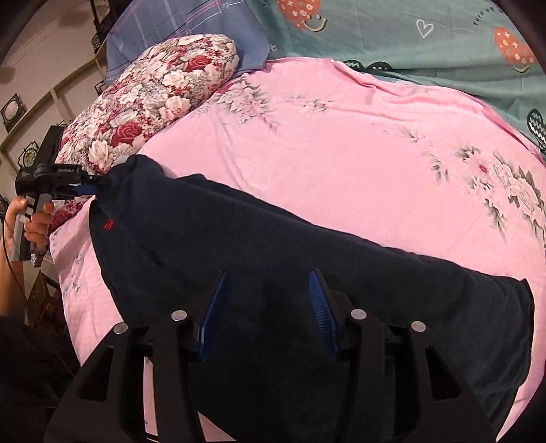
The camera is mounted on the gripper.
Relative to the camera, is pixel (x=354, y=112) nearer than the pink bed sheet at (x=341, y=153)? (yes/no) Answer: no
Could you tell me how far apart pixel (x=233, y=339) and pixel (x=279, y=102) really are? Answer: It's about 41.7 cm.
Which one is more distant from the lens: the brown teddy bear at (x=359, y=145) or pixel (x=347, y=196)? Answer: No brown teddy bear in view, so I can't say.
